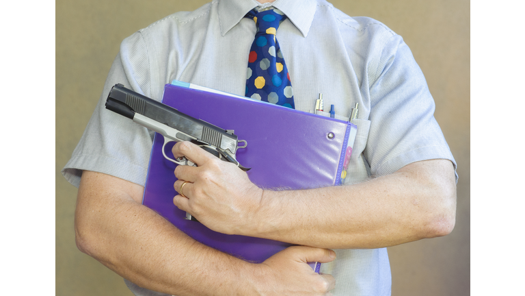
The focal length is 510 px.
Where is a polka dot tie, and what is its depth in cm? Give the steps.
Position in the image: (268, 62)
Edge pixels: (263, 11), (272, 103)
Size in the image = sqrt((272 - 263)**2 + (103 - 11)**2) = 92 px
Actual size ~ 14.4 cm
Distance = focal length * actual size / size in the image = 510 * 14.4 / 92 = 79.8 cm
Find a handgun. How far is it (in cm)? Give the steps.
Position in the image: (174, 125)
Edge pixels: (107, 96), (248, 168)
Size in the image = sqrt((248 - 107)**2 + (168 - 96)**2) = 158 px
Actual size ~ 21.9 cm
Distance = focal length * actual size / size in the image = 510 * 21.9 / 158 = 70.7 cm
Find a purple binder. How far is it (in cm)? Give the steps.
Position in the image: (266, 154)
Edge pixels: (145, 187), (354, 133)
Size in the image = sqrt((354 - 145)**2 + (187 - 133)**2) = 216 px
Actual size ~ 30.3 cm
Distance = focal length * actual size / size in the image = 510 * 30.3 / 216 = 71.5 cm
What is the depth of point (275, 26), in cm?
82.9
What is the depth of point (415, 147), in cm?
73.4
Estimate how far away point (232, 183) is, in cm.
67.3
